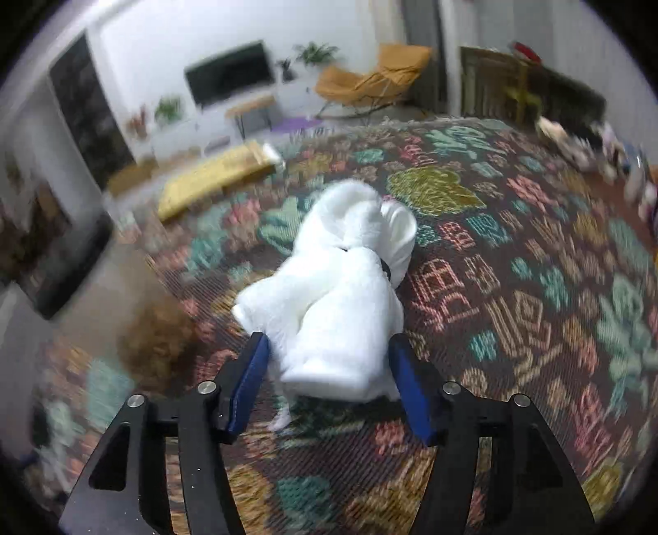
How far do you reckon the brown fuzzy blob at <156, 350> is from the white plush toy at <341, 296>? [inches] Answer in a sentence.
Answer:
Measured in 3D, the distance from the brown fuzzy blob at <156, 350> to the white plush toy at <341, 296> is 5.0in.
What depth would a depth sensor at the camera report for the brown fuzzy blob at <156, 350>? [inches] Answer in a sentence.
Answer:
From where the picture was taken, the brown fuzzy blob at <156, 350> is about 5.3in away.
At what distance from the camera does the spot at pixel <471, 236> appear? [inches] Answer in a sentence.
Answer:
In camera coordinates, the spot at pixel <471, 236> has a depth of 7.7in.
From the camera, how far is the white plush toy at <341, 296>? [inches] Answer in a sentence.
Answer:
Along the camera's viewing axis, the white plush toy at <341, 296> is 4.6in out.
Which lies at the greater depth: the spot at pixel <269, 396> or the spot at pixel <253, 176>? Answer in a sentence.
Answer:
For the spot at pixel <269, 396> versus the spot at pixel <253, 176>, the deeper object is the spot at pixel <253, 176>.
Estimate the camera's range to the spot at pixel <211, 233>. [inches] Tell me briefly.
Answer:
The depth at the spot at pixel <211, 233> is 10.3in.
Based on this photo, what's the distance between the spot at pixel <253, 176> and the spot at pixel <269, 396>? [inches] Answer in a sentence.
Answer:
In the real scene, the spot at pixel <253, 176> and the spot at pixel <269, 396> are separated by 10.7in, point to point.
